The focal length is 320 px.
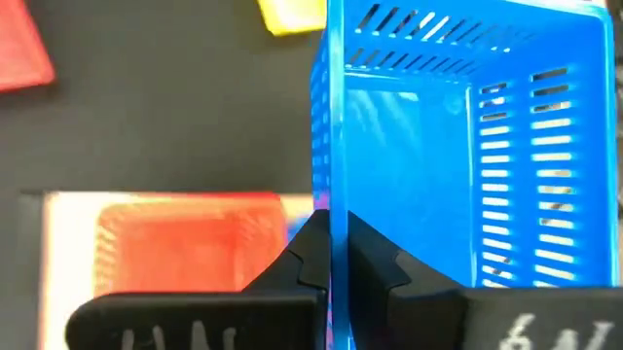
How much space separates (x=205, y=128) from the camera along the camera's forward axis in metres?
0.41

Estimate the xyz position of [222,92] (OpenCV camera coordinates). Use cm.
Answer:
(-11.4, -10.8, 41.8)

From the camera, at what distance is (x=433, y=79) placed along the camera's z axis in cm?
19.7

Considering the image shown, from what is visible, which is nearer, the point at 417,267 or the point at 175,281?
the point at 417,267

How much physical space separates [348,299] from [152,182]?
1.138ft

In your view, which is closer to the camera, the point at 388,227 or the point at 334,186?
the point at 334,186

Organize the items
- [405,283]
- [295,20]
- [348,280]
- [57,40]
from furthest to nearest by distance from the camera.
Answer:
1. [295,20]
2. [57,40]
3. [348,280]
4. [405,283]

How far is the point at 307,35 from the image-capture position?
1.604 feet

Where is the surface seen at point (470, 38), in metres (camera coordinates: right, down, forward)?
(0.081, -0.068, 0.158)

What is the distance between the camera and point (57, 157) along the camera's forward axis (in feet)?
1.07

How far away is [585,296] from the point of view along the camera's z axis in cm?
3.5

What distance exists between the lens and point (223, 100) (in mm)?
419

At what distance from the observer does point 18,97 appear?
0.31 metres

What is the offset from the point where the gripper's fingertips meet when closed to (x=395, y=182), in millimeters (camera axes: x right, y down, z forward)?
(41, -14, 79)

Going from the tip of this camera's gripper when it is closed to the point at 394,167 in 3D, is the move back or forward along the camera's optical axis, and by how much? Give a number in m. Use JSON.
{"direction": "forward", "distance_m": 0.080}

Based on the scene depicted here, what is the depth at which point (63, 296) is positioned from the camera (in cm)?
32.7

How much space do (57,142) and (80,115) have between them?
0.04 meters

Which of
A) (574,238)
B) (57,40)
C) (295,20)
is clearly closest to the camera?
(574,238)

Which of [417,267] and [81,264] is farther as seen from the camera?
[81,264]

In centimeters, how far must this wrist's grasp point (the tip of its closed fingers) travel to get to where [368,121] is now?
9.5

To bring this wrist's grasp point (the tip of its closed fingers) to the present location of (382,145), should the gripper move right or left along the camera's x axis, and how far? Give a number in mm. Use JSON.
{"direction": "right", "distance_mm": 33}

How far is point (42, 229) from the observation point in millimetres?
319

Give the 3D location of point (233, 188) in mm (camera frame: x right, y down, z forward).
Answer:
(-101, 18, 423)

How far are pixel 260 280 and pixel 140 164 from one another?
359 mm

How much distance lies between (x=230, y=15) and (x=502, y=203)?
401mm

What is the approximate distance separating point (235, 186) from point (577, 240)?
357 mm

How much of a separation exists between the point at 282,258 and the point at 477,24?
0.15 meters
